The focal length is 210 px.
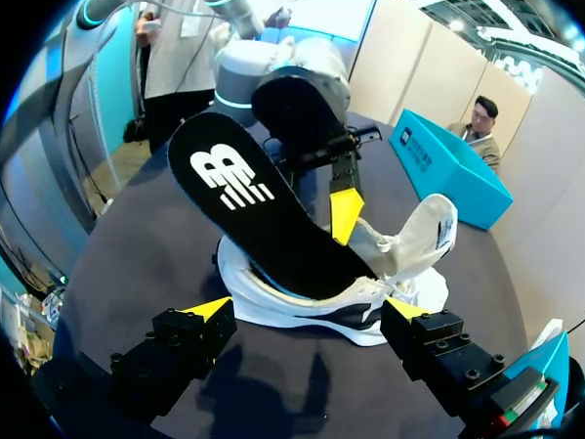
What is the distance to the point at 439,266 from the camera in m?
0.303

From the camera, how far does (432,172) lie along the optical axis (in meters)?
0.392

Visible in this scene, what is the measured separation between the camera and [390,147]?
60.9 centimetres

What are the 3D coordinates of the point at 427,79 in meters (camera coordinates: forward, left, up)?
(1.410, -1.343, 1.475)

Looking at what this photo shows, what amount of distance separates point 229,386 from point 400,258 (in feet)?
0.721

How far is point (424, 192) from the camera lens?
16.37 inches

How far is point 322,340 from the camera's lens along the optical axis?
0.203 meters

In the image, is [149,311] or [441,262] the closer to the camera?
[149,311]

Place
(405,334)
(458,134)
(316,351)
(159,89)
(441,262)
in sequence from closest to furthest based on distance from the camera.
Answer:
(405,334) → (316,351) → (441,262) → (159,89) → (458,134)

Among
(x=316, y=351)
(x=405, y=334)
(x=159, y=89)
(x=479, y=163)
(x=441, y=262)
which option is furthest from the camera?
(x=159, y=89)

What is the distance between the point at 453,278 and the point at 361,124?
2.078ft

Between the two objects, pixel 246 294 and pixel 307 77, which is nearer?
pixel 307 77

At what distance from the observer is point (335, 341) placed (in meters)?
0.204

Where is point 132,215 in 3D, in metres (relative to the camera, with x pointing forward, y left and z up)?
(0.268, 0.270, 0.009)

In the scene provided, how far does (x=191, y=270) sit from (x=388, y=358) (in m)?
0.271

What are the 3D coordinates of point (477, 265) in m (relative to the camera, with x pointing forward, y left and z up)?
(0.320, -0.419, -0.102)

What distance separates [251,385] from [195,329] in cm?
15.6

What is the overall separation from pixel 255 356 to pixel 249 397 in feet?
0.162

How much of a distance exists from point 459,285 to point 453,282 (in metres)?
0.018

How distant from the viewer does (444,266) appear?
30.4 centimetres

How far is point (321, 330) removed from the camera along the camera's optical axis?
0.695 ft

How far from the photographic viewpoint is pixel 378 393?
0.159 meters

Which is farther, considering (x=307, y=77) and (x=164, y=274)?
(x=164, y=274)
